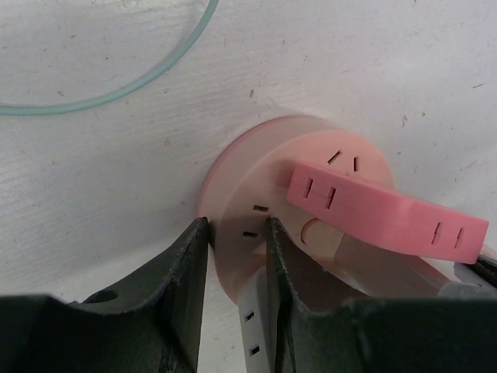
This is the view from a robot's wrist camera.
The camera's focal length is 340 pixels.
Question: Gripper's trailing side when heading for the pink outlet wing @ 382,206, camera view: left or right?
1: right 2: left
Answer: 2

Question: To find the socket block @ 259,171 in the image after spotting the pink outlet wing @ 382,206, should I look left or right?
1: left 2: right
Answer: 1

